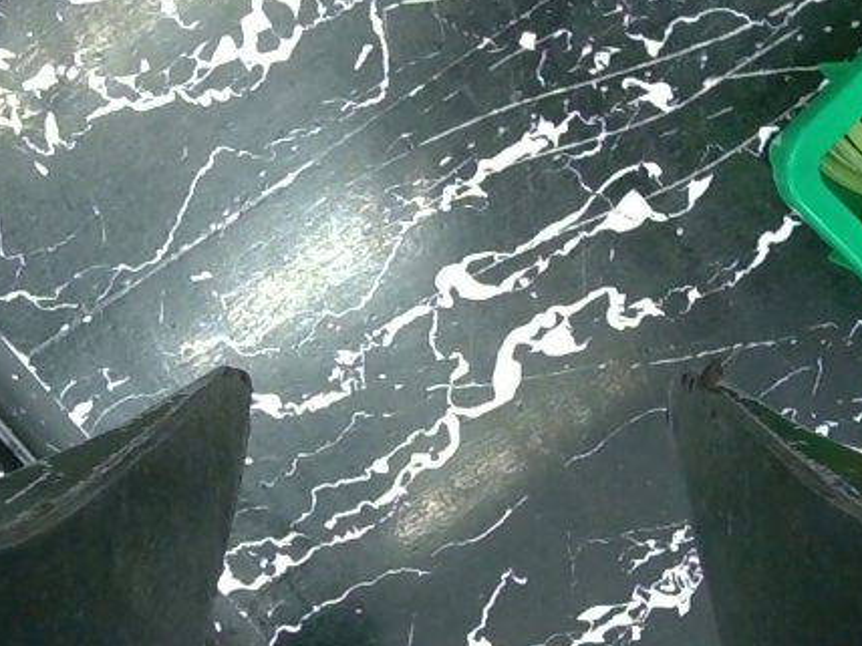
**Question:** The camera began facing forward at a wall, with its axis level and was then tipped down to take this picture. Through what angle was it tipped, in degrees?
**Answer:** approx. 72°

